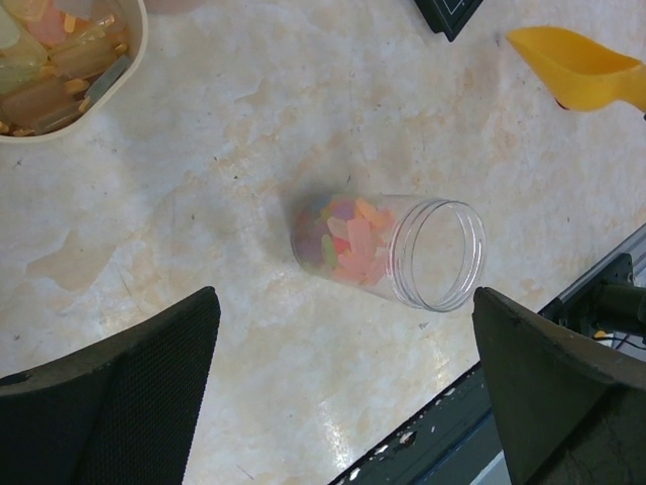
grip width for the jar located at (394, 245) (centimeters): 5.8
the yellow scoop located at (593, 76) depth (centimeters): 33.3
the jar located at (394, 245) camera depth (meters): 0.227
